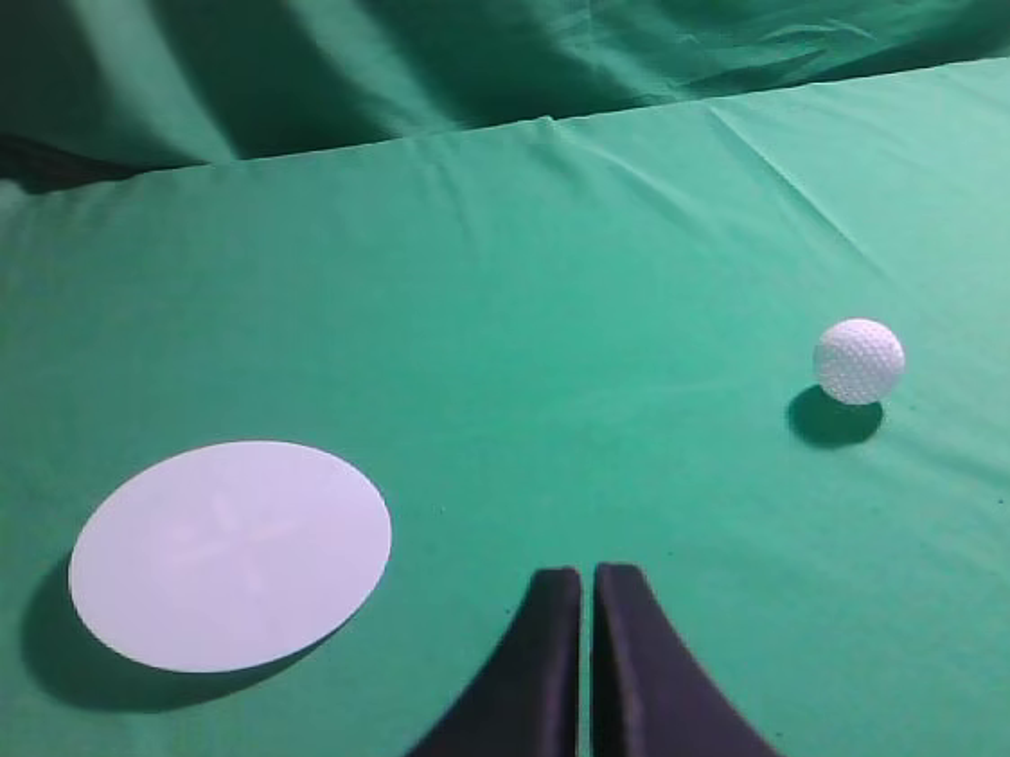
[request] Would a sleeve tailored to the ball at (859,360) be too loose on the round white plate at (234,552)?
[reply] No.
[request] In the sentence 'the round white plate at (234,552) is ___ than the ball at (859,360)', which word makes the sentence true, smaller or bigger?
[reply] Bigger.
